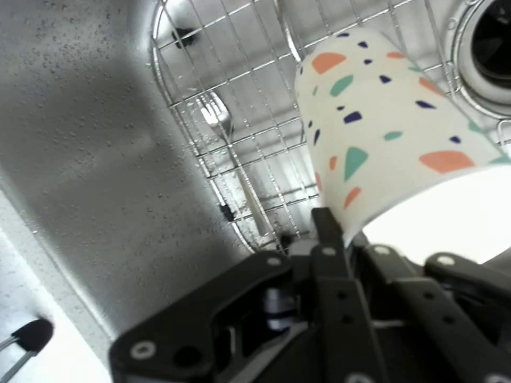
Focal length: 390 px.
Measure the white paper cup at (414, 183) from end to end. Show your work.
True size: about 13.2 cm
Opposite edges: (296, 79), (495, 255)
Size in pixels = sqrt((495 - 296)^2 + (255 - 79)^2) = 266 px
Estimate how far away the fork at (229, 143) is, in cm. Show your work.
True size: about 17.3 cm
Opposite edges: (205, 92), (271, 229)
Size in pixels = sqrt((271 - 205)^2 + (229 - 92)^2) = 152 px
Depth = focal length * true size / size in pixels = 390 * 17.3 / 152 = 44.4 cm
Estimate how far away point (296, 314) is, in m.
0.125
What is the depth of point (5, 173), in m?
0.258
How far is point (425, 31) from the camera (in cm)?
34.4
